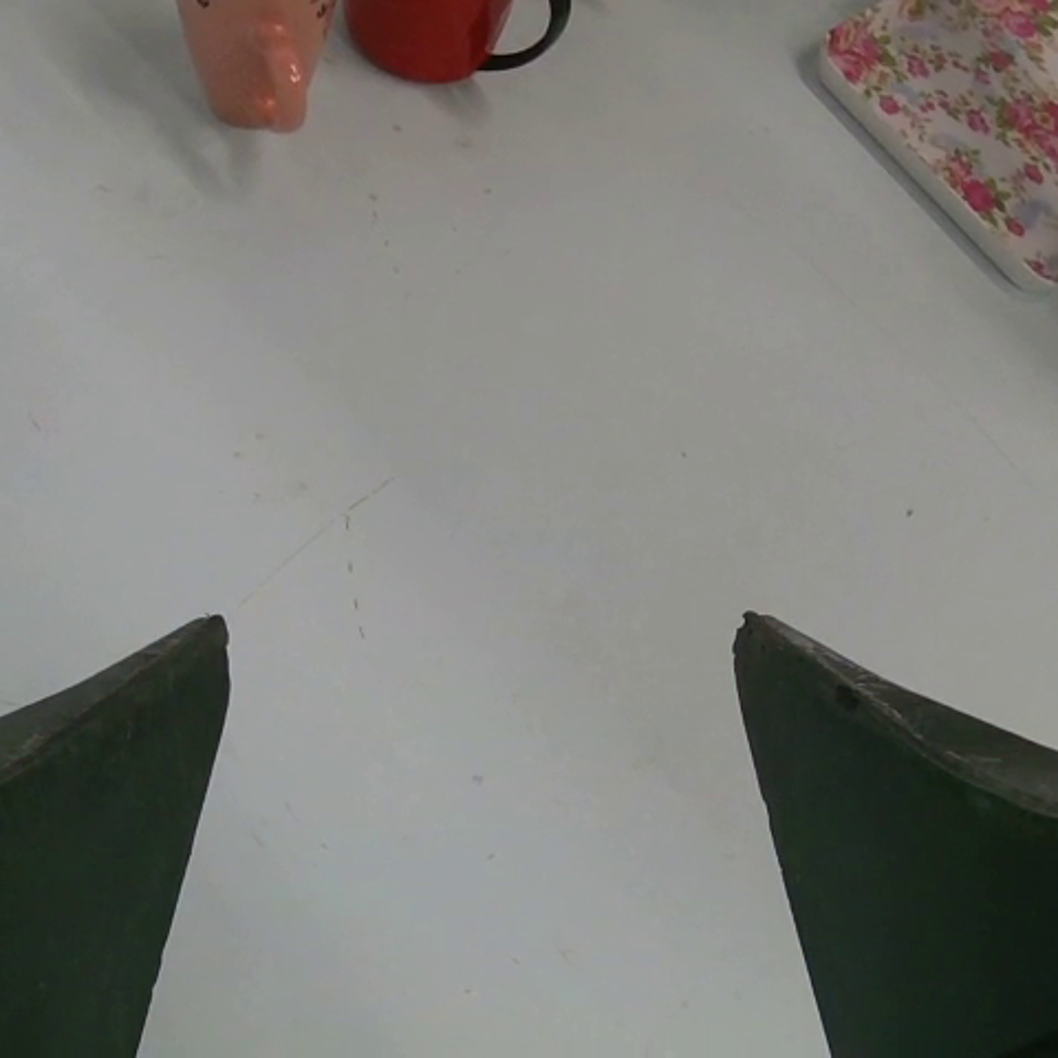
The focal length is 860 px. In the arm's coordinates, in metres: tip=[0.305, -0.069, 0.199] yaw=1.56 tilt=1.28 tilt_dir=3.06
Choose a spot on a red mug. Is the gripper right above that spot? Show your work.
Red mug: at (437, 42)
Spot straight below the gripper: (368, 772)
Gap right in the picture ≈ 0.013 m
Gap up in the picture ≈ 0.347 m
Picture right, in the arm's axes = (cos(yaw), sin(yaw)) = (cos(1.56), sin(1.56)) = (0.011, 1.000)
Picture up, in the arm's axes = (-sin(yaw), cos(yaw)) = (-1.000, 0.011)
Move = gap right × picture right + gap up × picture up = 0.013 × (0.011, 1.000) + 0.347 × (-1.000, 0.011) = (-0.347, 0.017) m
Goal = tip + move = (0.305, -0.069) + (-0.347, 0.017) = (-0.042, -0.052) m
Distance to move = √((-0.347)² + 0.017²) = 0.347 m
Lined up (within 0.02 m)? 0.347 ≥ 0.02, so no
